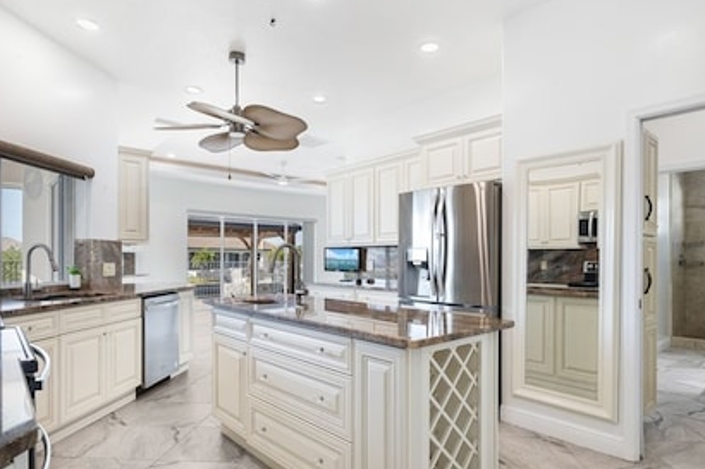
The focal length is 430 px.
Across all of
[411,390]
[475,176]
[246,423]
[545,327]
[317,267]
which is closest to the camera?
[411,390]

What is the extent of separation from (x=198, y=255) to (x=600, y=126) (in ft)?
23.6

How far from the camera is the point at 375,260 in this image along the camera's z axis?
5.34 m

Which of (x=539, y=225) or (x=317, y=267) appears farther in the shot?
(x=317, y=267)

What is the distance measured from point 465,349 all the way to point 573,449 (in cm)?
148

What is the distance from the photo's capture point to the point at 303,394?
6.65ft

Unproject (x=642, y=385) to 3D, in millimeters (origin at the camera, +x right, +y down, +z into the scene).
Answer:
(1772, 932, 2586)

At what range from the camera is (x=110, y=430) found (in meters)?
2.95

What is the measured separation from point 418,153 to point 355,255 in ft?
5.19

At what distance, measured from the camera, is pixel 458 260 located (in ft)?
11.2

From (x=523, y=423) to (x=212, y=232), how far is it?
22.5ft

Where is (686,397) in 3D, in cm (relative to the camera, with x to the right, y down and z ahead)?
(287, 141, 362)

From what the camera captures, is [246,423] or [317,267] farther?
[317,267]

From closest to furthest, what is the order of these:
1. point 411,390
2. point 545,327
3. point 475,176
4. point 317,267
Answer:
point 411,390
point 545,327
point 475,176
point 317,267

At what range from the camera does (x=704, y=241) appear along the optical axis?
5.50 meters

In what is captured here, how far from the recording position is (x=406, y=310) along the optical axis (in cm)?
250

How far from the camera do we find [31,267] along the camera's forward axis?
3497 mm

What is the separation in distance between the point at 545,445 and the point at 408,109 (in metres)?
3.76

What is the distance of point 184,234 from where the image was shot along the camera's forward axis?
26.1ft

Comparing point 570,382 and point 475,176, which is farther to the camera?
point 475,176

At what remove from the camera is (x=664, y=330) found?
5.37 metres

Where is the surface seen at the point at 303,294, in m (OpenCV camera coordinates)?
(-0.34, 0.43, 3.02)

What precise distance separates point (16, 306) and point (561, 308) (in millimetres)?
3447
